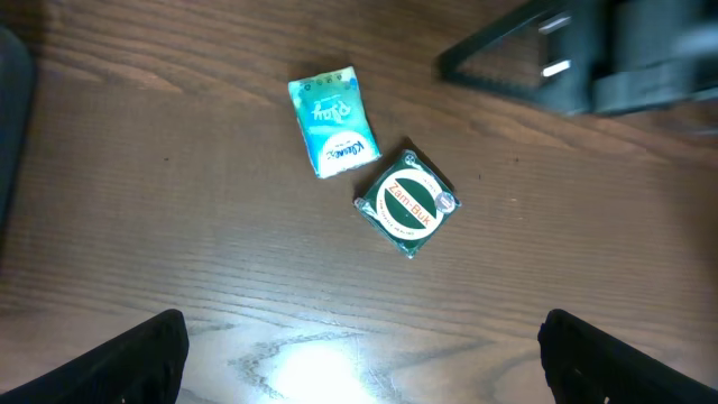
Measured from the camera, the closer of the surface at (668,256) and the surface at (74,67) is the surface at (74,67).
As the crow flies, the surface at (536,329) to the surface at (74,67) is 44.6 cm.
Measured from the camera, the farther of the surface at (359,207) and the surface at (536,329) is the surface at (536,329).
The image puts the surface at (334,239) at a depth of 30.7 cm.
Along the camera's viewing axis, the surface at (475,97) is 32.2 cm out.
